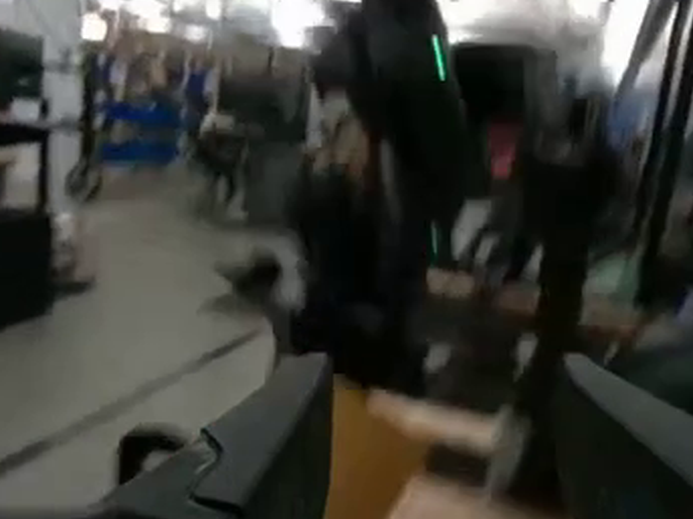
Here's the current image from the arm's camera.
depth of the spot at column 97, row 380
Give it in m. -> 2.9 m, roughly.
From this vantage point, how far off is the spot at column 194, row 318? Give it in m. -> Roughly 3.9 m from the viewpoint.
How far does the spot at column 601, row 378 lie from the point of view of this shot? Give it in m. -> That's 0.1 m.
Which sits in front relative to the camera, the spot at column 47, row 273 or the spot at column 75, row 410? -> The closer one is the spot at column 75, row 410.
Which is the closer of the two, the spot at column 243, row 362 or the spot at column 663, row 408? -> The spot at column 663, row 408 is nearer the lens.
